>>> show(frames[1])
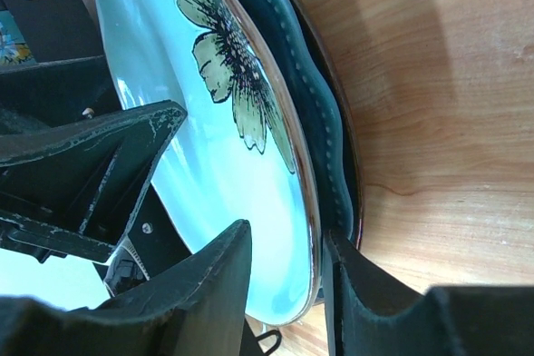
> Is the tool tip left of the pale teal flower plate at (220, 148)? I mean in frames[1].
No
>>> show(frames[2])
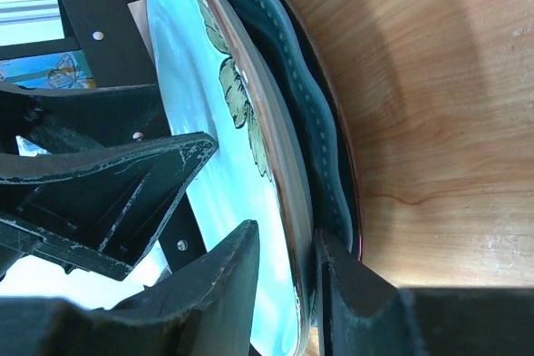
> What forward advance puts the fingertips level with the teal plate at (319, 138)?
About 19 mm along the axis.
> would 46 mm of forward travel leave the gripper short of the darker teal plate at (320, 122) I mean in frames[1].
No
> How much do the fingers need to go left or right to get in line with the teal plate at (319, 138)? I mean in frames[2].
That's 13 mm right.
